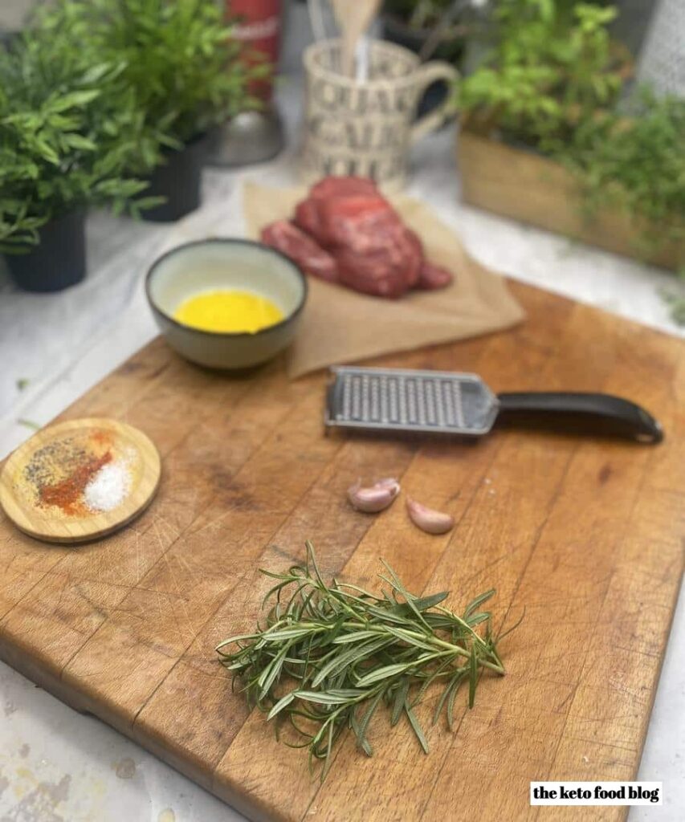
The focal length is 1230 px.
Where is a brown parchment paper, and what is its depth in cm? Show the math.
Pixel: (385, 318)
Opposite edges: (250, 234), (523, 315)
Span in the image = √((523 - 250)² + (315 - 234)²) = 285 px
True span ≈ 22.0 cm
Distance = focal length × true span / span in the image = 1230 × 22.0 / 285 = 94.9 cm
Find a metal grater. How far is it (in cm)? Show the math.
Pixel: (471, 405)
Opposite edges: (328, 396), (656, 420)
Span in the image = √((656 - 328)² + (420 - 396)²) = 329 px
True span ≈ 22.6 cm
Distance = focal length × true span / span in the image = 1230 × 22.6 / 329 = 84.5 cm
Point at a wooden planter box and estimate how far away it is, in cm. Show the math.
Pixel: (544, 197)
Opposite edges: (457, 152), (678, 266)
Span in the image = √((678 - 457)² + (266 - 152)²) = 249 px
True span ≈ 21.9 cm
Distance = focal length × true span / span in the image = 1230 × 21.9 / 249 = 108.2 cm
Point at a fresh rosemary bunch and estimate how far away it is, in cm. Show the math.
Pixel: (356, 656)
Opposite edges: (224, 663), (495, 646)
Span in the image = √((495 - 224)² + (663 - 646)²) = 272 px
True span ≈ 15.5 cm
Distance = focal length × true span / span in the image = 1230 × 15.5 / 272 = 70.1 cm
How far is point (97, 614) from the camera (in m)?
0.717
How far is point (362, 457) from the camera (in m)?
0.824
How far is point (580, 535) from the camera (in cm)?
79.3
